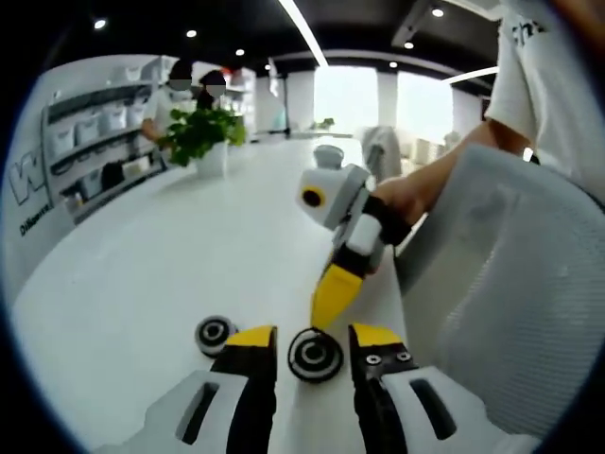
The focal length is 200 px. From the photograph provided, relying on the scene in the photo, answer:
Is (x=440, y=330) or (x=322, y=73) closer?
(x=440, y=330)

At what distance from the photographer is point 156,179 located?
0.871 metres

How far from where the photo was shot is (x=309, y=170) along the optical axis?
20.9 centimetres

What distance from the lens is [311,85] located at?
13.254ft

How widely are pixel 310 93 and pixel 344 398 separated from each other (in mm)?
5398

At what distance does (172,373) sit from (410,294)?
0.277m

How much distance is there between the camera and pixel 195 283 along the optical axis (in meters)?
0.227

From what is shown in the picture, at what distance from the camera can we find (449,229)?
0.631ft

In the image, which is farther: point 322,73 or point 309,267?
point 322,73

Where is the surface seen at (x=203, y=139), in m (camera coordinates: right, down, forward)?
(-0.375, -0.334, 0.593)

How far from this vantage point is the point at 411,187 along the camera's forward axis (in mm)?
217

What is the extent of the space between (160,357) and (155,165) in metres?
2.807

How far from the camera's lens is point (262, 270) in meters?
0.251

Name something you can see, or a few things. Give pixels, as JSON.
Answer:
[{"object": "dark rubber ring", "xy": [314, 356]}]

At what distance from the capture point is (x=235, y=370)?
0.063 meters

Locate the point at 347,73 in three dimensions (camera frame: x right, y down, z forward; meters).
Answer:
(0.941, -3.889, 3.708)

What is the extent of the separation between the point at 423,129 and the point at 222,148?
5056mm

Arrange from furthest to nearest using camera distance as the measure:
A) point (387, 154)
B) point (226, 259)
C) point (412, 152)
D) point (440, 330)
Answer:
point (412, 152), point (387, 154), point (226, 259), point (440, 330)
